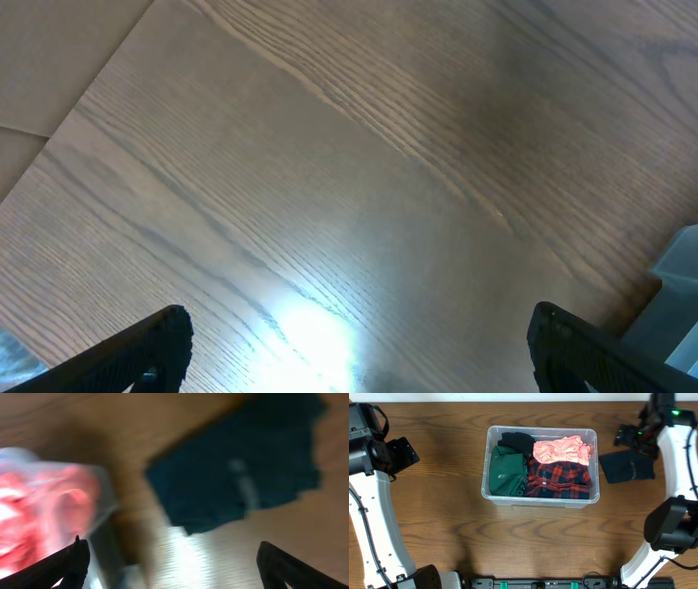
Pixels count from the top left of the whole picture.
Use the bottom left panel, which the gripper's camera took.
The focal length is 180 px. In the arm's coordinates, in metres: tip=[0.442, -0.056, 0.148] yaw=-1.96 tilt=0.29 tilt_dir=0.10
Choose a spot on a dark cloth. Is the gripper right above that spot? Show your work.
Dark cloth: pixel (239, 475)
Spot straight below the gripper: (188, 498)
Offset right in the picture ≈ 0.063 m
Offset up in the picture ≈ 0.032 m
Picture right, in the arm's axes = (cos(yaw), sin(yaw)) = (cos(-1.96), sin(-1.96)) = (-0.379, -0.925)
Picture up, in the arm's axes = (-sin(yaw), cos(yaw)) = (0.925, -0.379)
Move = offset right × picture right + offset up × picture up = 0.063 × (-0.379, -0.925) + 0.032 × (0.925, -0.379) = (0.006, -0.070) m
Target = tip + move = (0.442, -0.056) + (0.006, -0.070) = (0.448, -0.126) m
Length of the move = √(0.006² + (-0.070)²) = 0.070 m
Lined up (within 0.02 m)? 0.070 ≥ 0.02, so no
